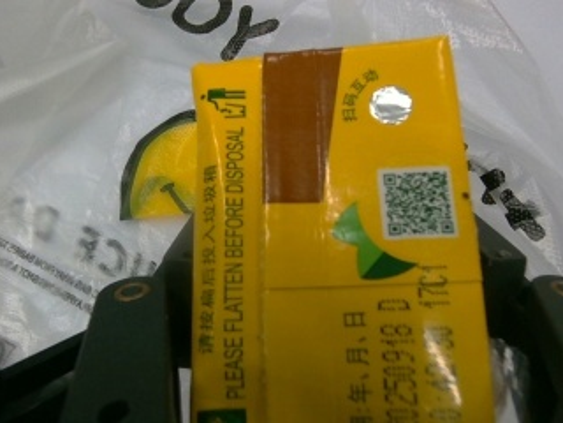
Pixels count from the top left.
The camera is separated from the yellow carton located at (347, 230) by 2.7 inches.
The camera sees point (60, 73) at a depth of 7.0 inches.
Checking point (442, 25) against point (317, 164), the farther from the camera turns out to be point (442, 25).
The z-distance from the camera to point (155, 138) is 7.0 inches.
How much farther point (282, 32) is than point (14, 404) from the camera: 4.1 inches.
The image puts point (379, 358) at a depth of 2.5 inches.
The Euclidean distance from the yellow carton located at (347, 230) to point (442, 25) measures 3.8 inches.
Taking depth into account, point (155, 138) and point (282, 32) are 2.9 inches apart.
